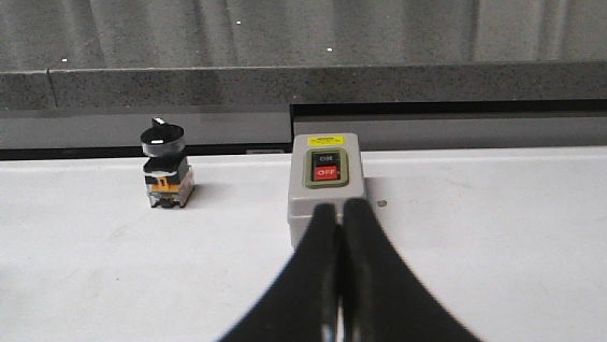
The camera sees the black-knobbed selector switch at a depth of 437 mm.
